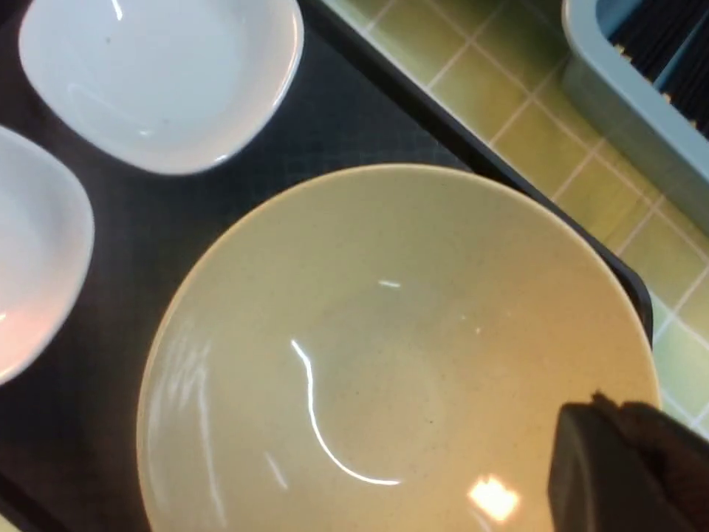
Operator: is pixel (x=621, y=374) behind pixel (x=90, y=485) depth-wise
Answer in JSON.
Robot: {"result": false}
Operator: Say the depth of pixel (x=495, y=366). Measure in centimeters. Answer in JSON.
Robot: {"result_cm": 32.5}
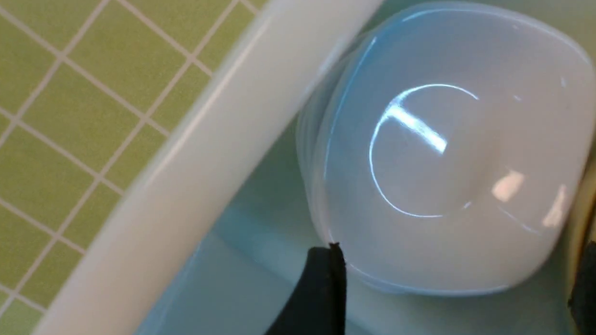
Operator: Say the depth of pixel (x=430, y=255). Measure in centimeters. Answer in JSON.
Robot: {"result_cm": 21.2}
